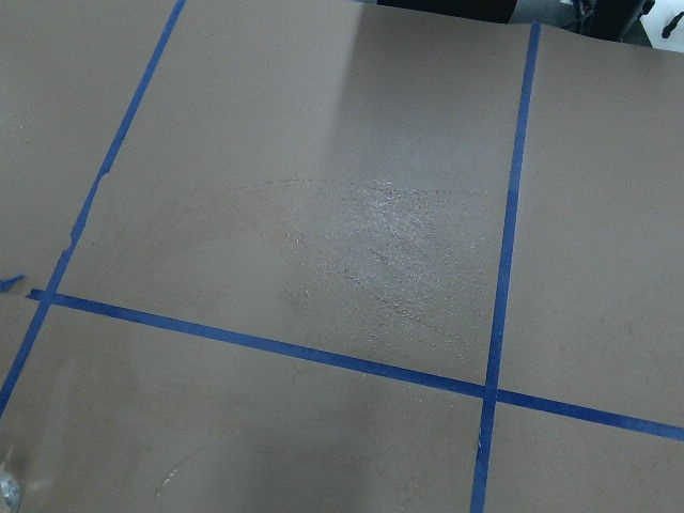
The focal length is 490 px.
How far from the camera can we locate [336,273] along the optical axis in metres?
0.453

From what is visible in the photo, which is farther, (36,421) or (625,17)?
(625,17)

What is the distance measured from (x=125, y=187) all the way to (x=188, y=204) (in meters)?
0.068

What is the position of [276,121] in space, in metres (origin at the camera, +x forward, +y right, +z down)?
(0.511, -0.069, -0.138)

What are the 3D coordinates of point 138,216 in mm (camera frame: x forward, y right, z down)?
(477, -198, -37)

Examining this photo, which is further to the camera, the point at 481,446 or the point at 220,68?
the point at 220,68

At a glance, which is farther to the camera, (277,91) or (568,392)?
(277,91)

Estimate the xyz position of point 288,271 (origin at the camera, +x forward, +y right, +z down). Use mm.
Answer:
(454, -51, 16)

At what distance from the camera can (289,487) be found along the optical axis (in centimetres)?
39.1

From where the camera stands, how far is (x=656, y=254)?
45.2cm

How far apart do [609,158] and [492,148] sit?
11.5 centimetres

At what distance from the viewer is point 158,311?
443 millimetres

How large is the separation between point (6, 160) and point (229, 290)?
0.904 feet

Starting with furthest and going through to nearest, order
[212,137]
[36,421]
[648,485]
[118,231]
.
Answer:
[212,137] > [118,231] > [36,421] > [648,485]

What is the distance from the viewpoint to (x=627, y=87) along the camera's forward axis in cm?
51.6

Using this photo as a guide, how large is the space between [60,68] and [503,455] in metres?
0.589

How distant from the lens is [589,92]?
1.690 ft

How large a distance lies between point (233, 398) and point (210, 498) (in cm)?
7.8

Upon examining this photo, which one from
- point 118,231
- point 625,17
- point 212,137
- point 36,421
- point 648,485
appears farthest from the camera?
point 625,17

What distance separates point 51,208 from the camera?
1.579ft

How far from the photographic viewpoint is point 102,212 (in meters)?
0.479

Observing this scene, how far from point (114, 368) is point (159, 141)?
0.228 meters

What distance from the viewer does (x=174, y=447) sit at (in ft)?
1.324
